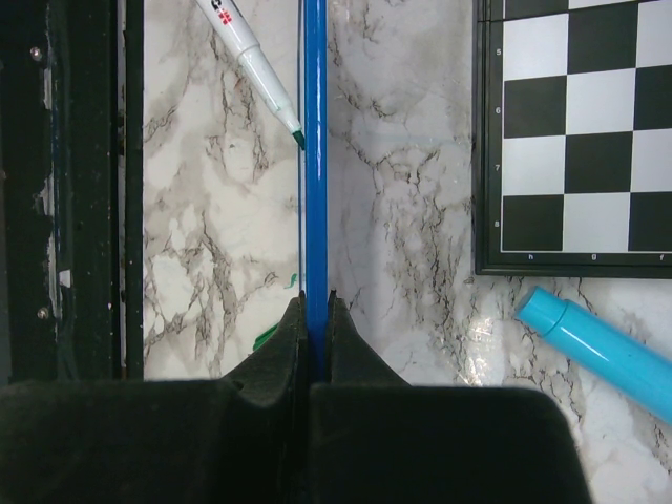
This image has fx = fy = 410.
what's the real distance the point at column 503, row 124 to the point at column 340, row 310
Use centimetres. about 18.9cm
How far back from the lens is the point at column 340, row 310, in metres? about 0.132m
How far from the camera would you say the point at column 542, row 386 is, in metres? about 0.283m
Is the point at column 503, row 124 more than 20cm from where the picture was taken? yes
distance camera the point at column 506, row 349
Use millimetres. about 287mm
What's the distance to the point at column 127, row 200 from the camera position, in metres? about 0.366m
